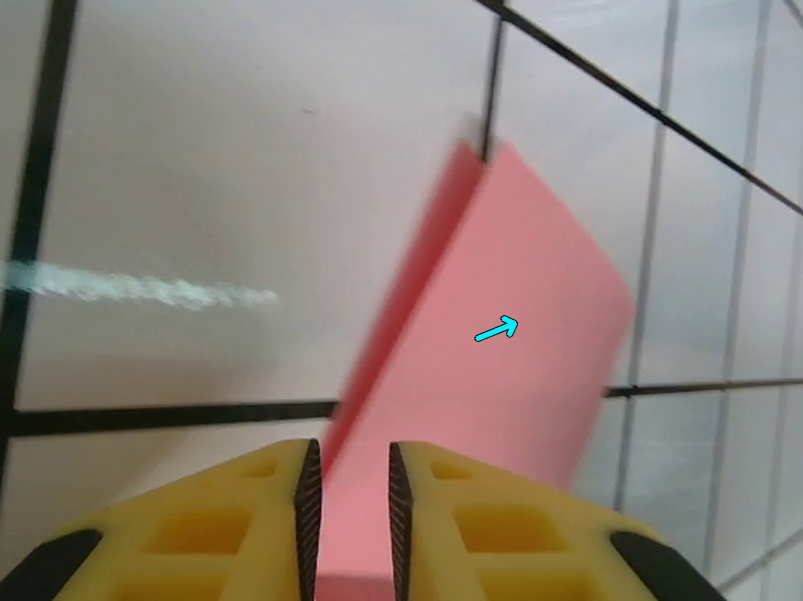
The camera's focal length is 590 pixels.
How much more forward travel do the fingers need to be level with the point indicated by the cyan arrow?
around 2.7 inches
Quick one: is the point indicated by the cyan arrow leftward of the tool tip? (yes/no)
no
